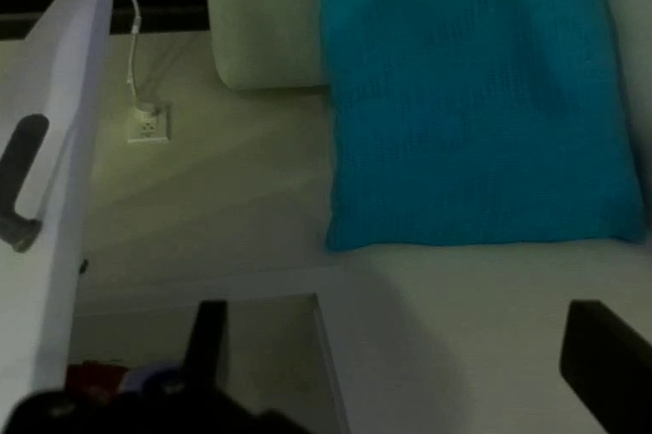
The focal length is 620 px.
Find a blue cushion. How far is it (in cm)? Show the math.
Pixel: (476, 100)
Edges: (331, 99), (621, 91)
Span in the image = √((621 − 331)² + (99 − 91)²) = 290 px
Physical span ≈ 44.9 cm
Depth = focal length × physical span ÷ span in the image = 620 × 44.9 ÷ 290 = 96.0 cm
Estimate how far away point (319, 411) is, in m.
0.744
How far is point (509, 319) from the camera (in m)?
0.812
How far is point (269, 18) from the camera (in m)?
1.000
